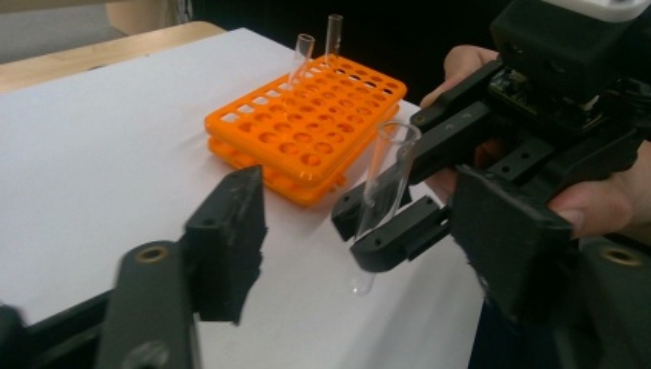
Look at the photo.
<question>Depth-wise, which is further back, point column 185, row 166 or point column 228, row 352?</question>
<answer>point column 185, row 166</answer>
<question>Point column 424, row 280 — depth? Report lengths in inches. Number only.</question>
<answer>11.0</answer>
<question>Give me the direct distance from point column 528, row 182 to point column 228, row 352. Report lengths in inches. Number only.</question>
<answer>7.7</answer>
